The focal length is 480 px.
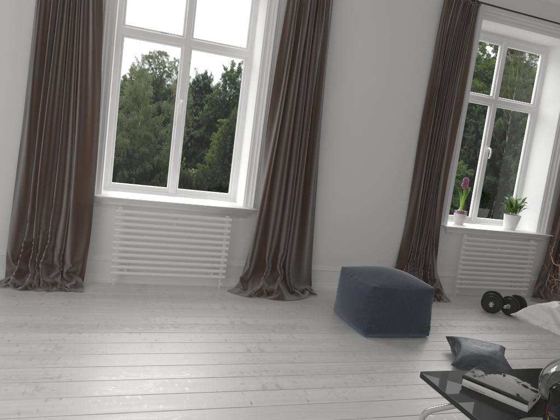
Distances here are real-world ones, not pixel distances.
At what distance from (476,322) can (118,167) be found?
321cm

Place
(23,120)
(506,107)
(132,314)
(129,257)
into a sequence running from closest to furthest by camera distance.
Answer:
(132,314)
(23,120)
(129,257)
(506,107)

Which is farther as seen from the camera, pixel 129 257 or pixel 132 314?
pixel 129 257

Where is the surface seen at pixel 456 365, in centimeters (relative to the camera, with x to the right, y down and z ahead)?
(107, 94, 294)

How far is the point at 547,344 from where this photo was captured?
3.64 metres

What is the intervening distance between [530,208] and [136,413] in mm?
4586

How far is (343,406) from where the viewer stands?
235cm

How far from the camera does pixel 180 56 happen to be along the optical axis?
13.2 feet

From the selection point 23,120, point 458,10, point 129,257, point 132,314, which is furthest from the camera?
point 458,10

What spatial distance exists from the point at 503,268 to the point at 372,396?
10.1 ft

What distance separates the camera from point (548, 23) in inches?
183

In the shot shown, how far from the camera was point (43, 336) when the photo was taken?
2.69 metres

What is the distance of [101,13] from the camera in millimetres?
3389

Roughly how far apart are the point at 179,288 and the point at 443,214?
256 centimetres

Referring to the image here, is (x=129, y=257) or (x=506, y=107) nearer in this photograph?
(x=129, y=257)

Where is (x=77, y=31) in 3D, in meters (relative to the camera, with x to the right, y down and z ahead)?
(-1.39, -1.22, 3.32)

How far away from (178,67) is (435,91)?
224 centimetres

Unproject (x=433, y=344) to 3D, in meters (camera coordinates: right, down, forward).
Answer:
(1.06, 0.93, 3.35)

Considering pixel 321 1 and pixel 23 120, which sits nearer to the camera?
pixel 23 120

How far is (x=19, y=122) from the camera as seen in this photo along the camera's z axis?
3424 millimetres

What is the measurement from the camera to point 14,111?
3.40m

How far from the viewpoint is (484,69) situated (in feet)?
16.2

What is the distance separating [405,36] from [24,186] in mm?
3283
